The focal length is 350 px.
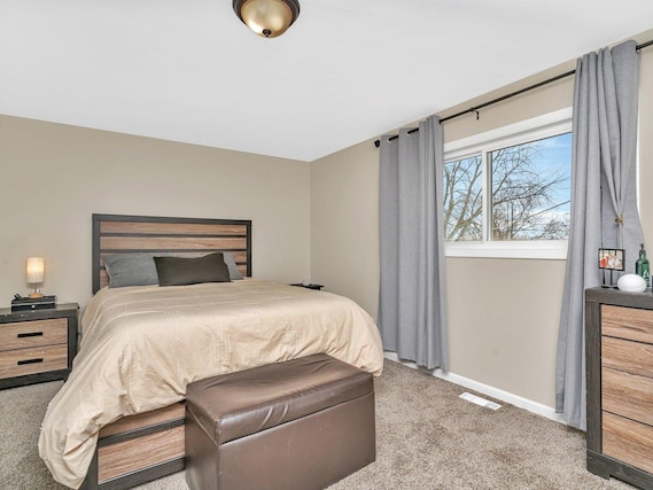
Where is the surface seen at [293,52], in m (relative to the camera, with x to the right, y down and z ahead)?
(-0.21, -1.19, 2.19)

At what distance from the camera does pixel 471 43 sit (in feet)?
7.03

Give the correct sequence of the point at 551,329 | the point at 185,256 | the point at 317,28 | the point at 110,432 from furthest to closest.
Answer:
the point at 185,256
the point at 551,329
the point at 317,28
the point at 110,432

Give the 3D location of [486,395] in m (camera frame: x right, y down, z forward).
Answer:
(1.23, 1.17, 2.78)

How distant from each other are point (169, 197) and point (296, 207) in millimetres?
1665

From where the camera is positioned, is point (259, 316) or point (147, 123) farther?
point (147, 123)

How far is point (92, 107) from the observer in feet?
9.84

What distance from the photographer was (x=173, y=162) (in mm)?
3987

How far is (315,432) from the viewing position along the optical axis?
163cm

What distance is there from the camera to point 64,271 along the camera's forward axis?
11.1 ft

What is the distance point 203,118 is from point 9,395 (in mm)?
2777

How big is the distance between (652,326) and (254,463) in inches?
74.1

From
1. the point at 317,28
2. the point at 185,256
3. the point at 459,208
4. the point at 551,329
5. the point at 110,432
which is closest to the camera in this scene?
the point at 110,432

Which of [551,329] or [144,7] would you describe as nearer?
[144,7]

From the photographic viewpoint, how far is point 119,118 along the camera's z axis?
10.8ft

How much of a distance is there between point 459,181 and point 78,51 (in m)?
3.00

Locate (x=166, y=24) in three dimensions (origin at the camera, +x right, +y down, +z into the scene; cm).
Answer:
(-86, -119, 189)

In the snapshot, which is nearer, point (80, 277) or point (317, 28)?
point (317, 28)

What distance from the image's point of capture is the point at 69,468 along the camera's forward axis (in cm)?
142

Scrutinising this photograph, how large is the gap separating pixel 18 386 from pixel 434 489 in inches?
127

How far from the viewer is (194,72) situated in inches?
95.9

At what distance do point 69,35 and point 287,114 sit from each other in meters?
1.69

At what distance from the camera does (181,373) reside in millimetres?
1772
